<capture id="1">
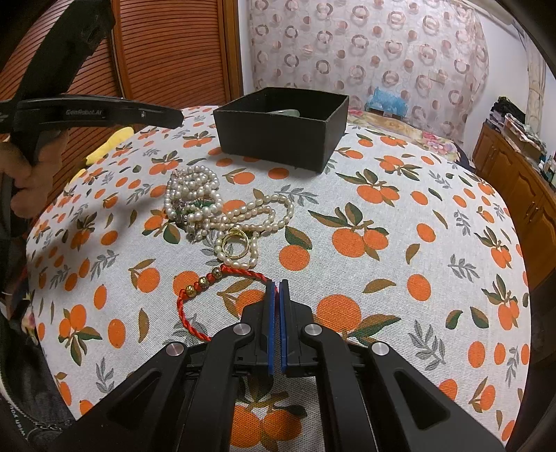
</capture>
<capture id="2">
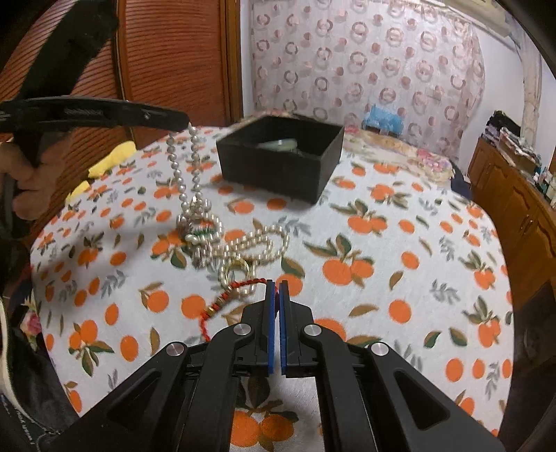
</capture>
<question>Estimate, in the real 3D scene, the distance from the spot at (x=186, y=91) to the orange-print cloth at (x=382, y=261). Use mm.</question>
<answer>Around 1218 mm</answer>
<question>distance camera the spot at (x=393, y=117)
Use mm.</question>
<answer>Around 1536 mm</answer>
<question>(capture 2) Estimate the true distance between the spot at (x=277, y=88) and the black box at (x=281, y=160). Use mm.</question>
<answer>Around 2192 mm</answer>
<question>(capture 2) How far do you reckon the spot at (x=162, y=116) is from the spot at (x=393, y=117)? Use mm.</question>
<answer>Around 2062 mm</answer>
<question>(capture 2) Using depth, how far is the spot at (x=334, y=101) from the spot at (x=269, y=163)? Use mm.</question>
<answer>Around 2019 mm</answer>
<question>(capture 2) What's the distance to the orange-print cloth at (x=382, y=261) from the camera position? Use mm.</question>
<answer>Around 178 mm</answer>
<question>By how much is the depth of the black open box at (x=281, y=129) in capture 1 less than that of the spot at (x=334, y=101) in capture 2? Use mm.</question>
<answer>1547 mm</answer>
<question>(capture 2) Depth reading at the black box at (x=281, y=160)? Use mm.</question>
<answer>Around 211 mm</answer>
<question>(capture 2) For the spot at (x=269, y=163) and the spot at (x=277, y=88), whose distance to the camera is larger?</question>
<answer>The spot at (x=277, y=88)</answer>
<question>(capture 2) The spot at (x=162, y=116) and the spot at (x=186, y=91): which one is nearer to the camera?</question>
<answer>The spot at (x=162, y=116)</answer>
